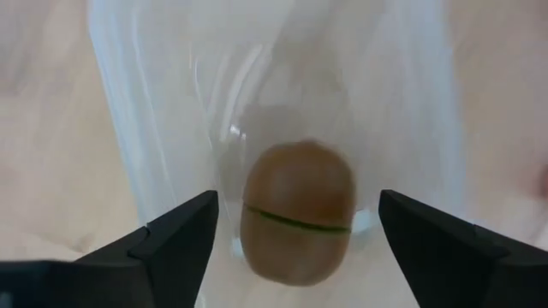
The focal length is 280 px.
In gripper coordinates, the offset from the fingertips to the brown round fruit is 0.3 cm to the left, 0.3 cm down and 0.1 cm back.
